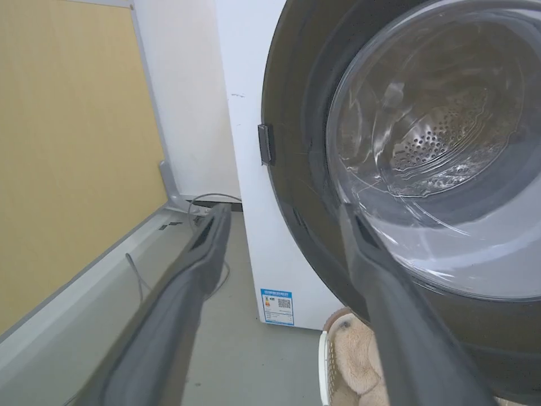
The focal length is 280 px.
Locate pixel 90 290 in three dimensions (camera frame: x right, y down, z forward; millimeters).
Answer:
(-545, 264, 870)

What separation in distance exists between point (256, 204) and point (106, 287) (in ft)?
2.216

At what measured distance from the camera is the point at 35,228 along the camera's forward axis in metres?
0.701

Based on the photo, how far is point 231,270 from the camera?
880 mm

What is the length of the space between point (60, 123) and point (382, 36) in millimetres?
780

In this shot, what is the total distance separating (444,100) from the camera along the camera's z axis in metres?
0.378

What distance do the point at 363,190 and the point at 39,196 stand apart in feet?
2.504

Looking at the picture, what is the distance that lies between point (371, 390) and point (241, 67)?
1.755 feet

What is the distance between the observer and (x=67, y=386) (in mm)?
617

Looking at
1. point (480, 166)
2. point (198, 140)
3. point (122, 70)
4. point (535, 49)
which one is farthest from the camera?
point (198, 140)

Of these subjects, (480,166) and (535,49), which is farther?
(480,166)

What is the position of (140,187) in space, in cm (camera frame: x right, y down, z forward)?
(-46.7, -5.7, 102.4)

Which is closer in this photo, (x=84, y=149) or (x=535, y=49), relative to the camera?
(x=535, y=49)

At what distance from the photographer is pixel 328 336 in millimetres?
484

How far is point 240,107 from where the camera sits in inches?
16.07

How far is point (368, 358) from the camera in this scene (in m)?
0.465

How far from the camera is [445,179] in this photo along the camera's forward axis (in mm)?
433

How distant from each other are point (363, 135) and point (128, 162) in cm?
82.0

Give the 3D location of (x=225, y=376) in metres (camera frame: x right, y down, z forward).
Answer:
(-0.095, 0.367, 0.597)

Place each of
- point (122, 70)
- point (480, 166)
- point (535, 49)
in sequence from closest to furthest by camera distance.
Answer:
point (535, 49), point (480, 166), point (122, 70)

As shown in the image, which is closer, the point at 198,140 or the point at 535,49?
the point at 535,49

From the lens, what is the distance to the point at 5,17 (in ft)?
1.841

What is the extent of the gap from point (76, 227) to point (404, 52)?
90.0 cm
